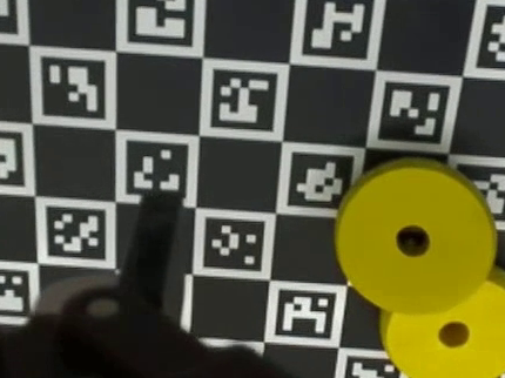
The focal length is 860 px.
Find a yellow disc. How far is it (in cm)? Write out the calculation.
Pixel: (416, 231)
Edge pixels: (335, 235), (496, 235)
Size in the image = 496 - 335 = 161 px
Actual size ≈ 3.7 cm
Distance from the camera = focal length · actual size / size in the image = 860 · 3.7 / 161 = 19.8 cm
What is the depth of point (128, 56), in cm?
19.9
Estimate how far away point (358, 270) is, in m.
0.203
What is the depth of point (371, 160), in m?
0.208
